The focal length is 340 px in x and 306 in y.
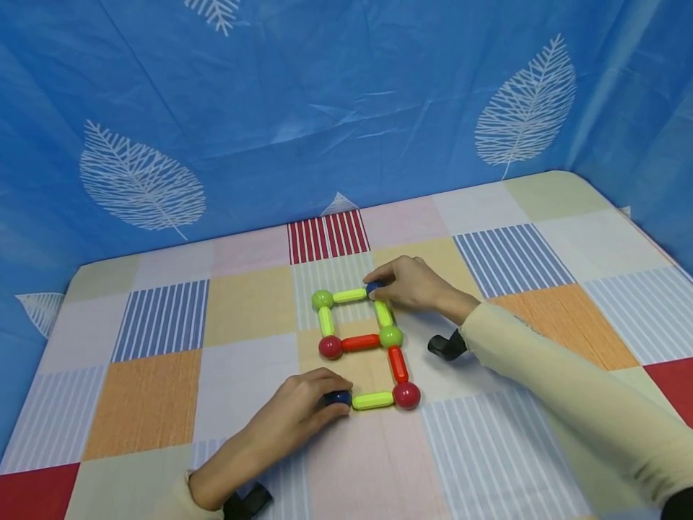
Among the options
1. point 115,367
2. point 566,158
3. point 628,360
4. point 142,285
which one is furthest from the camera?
point 566,158

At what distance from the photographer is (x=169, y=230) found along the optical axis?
606 mm

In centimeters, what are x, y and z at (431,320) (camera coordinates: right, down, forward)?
(12.8, 10.3, 51.6)

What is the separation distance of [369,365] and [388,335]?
5.3 centimetres

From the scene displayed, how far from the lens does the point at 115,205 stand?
52.9 cm

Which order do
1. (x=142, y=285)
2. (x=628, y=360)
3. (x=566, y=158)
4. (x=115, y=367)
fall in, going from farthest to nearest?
(x=566, y=158) > (x=142, y=285) > (x=115, y=367) > (x=628, y=360)

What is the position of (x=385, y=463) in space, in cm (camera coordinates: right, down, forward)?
(4.6, 26.3, 39.4)

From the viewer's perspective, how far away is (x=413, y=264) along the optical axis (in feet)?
1.480

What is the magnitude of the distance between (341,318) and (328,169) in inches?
10.91

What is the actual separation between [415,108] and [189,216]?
16.52 inches

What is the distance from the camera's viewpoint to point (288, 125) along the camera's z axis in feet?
1.600

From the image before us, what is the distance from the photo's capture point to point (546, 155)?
65.3 cm

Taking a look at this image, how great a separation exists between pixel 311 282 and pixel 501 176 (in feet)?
1.422

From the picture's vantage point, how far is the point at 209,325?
0.535 m

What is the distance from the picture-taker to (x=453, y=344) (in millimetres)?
410

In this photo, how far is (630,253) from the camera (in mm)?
543

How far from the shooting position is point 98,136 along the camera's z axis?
42.9 centimetres

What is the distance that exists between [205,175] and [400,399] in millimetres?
456

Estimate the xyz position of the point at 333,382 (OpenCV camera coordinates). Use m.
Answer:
(-0.016, 0.164, 0.405)

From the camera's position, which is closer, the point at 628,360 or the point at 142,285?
the point at 628,360

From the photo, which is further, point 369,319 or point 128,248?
point 128,248

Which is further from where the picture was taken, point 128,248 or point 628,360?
point 128,248

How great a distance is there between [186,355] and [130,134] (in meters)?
0.351
